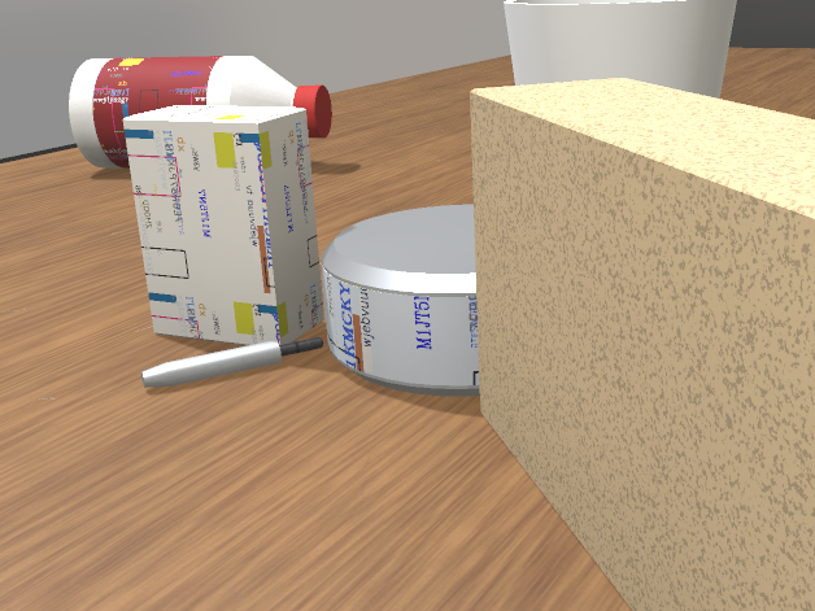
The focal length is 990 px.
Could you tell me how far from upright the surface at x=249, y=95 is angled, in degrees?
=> 24
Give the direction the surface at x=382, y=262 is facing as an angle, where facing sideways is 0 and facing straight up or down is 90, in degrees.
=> 89
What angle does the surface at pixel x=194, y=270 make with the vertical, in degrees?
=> 0
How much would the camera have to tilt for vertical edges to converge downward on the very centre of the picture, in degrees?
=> 71
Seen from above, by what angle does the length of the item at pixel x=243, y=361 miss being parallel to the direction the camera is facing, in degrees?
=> 67
